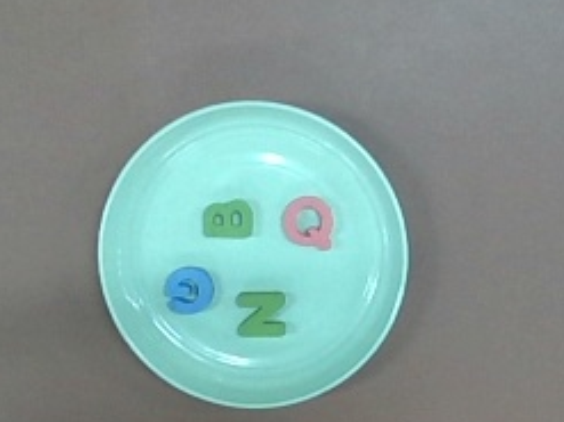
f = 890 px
camera to the green plate located at [254, 238] distance pls
Use a full sentence. Along the camera's viewing axis, the green plate located at [254, 238] is 23.0 in out.
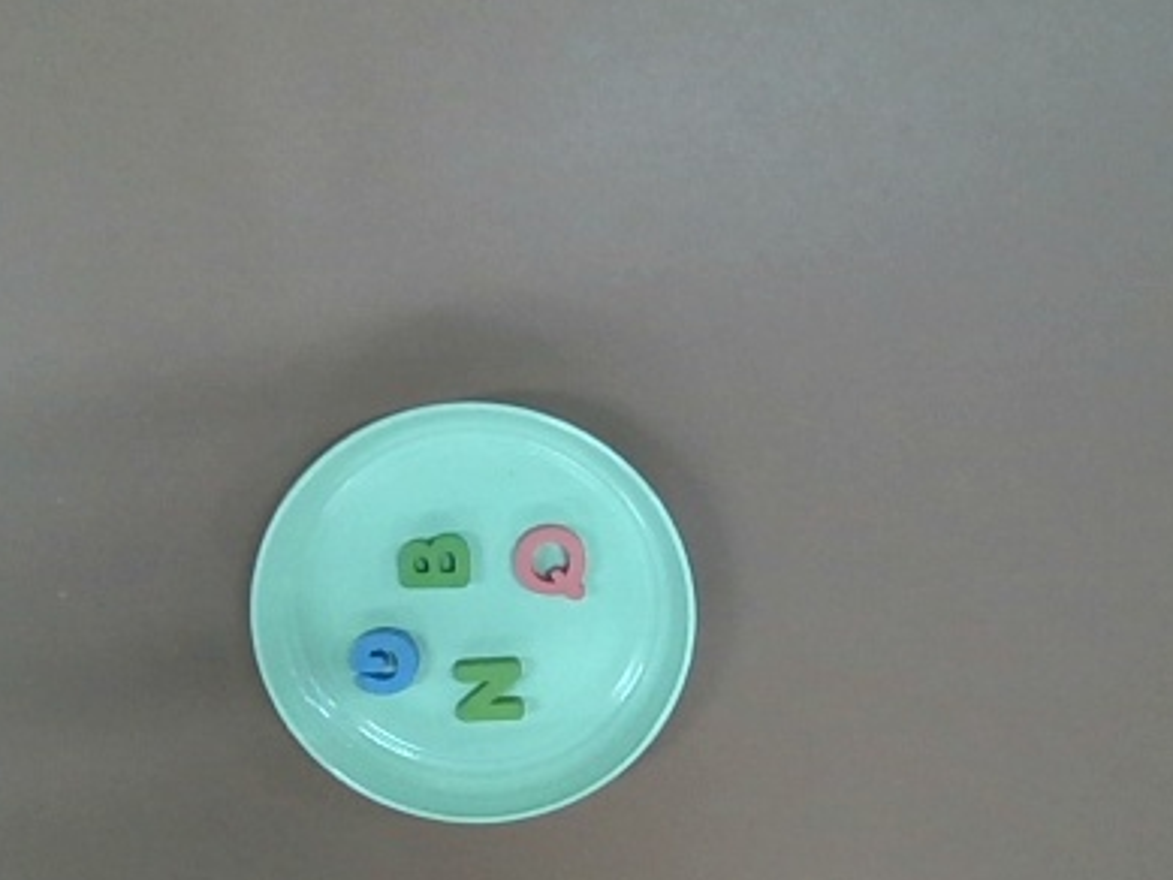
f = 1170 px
camera to the green plate distance pls
Use a full sentence. Along the camera's viewing axis, the green plate is 21.4 in out.
